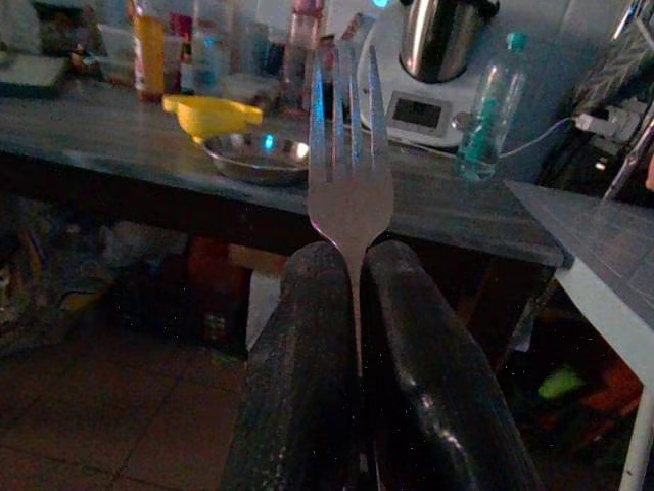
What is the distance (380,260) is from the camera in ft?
0.28

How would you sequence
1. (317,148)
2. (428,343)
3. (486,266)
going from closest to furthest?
(428,343) → (317,148) → (486,266)

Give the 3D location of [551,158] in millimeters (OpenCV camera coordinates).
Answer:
(520, -183, 943)

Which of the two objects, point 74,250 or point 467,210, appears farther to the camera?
point 74,250

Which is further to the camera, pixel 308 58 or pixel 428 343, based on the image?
pixel 308 58

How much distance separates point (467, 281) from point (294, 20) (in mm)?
663

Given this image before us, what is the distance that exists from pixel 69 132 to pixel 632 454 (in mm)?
803

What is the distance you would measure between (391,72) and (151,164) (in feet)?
1.77

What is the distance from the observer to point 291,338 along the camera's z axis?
0.06 metres

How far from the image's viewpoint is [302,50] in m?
0.89

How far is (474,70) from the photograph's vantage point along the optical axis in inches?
32.57

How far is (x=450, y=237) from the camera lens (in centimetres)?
46.7

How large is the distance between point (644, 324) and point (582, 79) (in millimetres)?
701

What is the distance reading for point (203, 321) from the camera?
1.17 metres

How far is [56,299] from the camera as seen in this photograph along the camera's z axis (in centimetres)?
103.6

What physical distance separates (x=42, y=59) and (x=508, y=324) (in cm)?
101.3

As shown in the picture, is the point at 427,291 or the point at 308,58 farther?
the point at 308,58

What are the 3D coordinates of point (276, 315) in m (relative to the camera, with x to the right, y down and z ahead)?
(-0.008, 0.013, 0.071)

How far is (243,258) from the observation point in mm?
1063

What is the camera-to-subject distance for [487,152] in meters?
0.67

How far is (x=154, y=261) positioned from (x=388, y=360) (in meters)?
1.18

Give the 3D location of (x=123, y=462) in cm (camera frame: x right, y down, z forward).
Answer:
(-42.2, 47.1, 85.9)

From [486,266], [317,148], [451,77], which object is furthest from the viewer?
[451,77]
